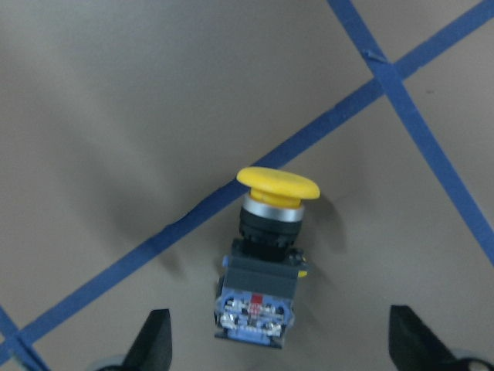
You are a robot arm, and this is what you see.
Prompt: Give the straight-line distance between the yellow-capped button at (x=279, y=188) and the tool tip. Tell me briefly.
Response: Close to 0.057 m.

